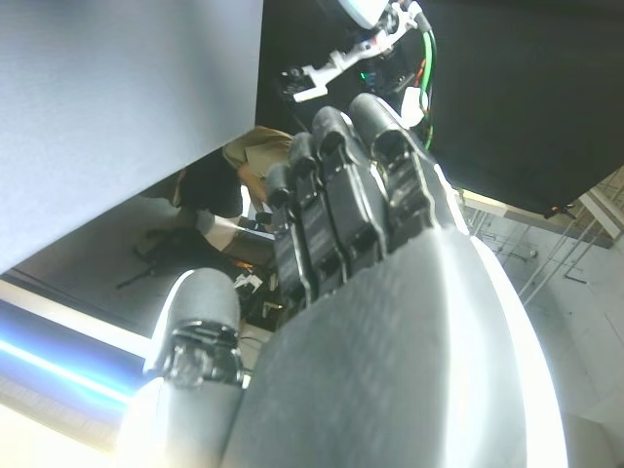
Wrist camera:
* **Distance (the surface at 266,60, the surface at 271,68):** 1.9 centimetres
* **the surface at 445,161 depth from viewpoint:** 92.7 centimetres
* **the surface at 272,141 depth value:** 87.4 centimetres
